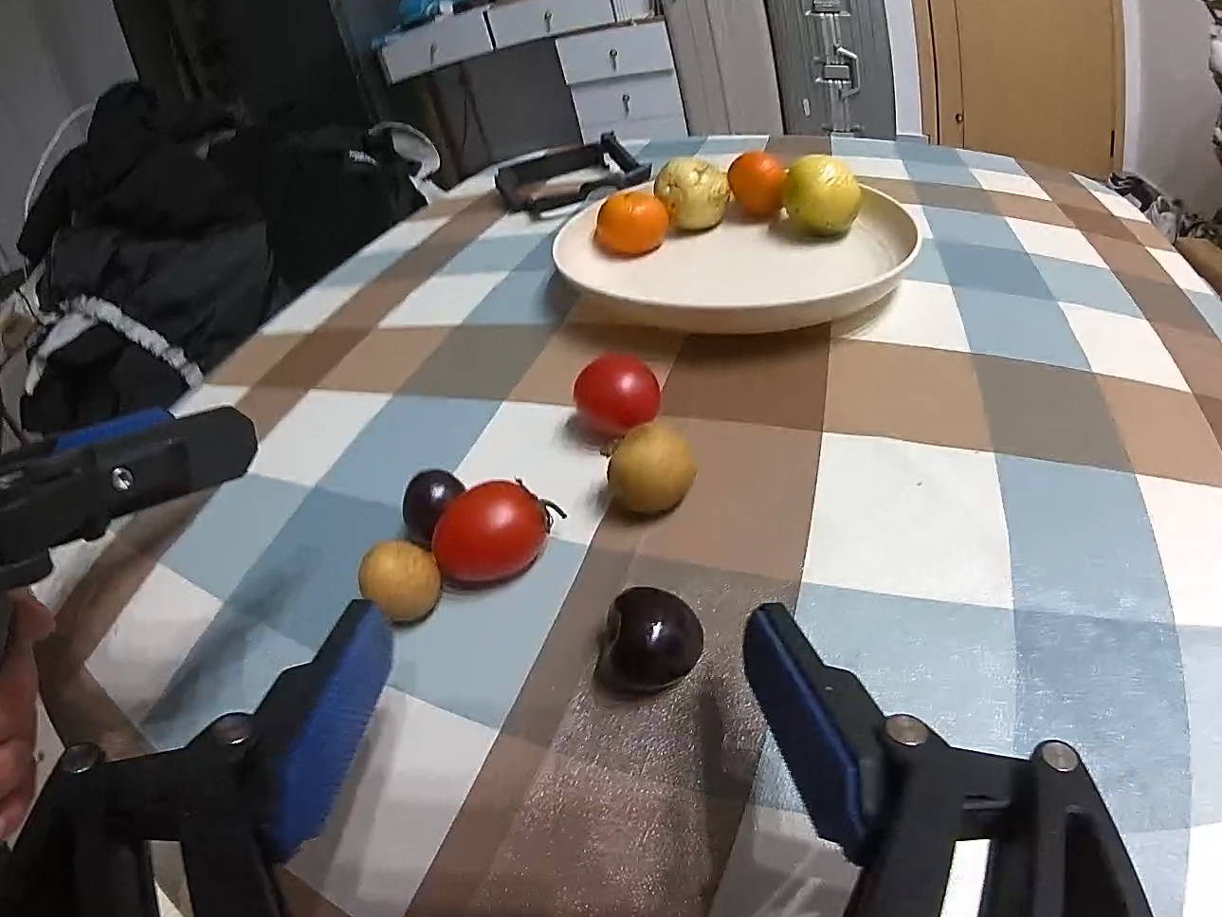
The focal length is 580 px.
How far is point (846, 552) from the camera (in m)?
0.156
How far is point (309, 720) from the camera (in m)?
0.075
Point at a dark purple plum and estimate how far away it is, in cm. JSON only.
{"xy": [430, 488], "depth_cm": 18.8}
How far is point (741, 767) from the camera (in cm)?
12.0
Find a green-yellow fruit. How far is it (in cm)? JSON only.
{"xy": [820, 184], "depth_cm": 27.4}
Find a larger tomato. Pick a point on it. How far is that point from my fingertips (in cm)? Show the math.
Where the fingertips would meet: at (570, 626), depth ≈ 12.9 cm
Larger tomato: at (488, 536), depth ≈ 16.6 cm
Forward = object depth − fingertip depth = 16.6 − 12.9 = 3.7 cm
Right of the fingertips ≈ -2.3 cm
Down from the fingertips ≈ -1.6 cm
Total distance = √(forward² + right² + down²) = √(3.7² + (-2.3)² + (-1.6)²) = 4.6 cm
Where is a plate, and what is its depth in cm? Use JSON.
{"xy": [740, 274], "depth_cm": 28.6}
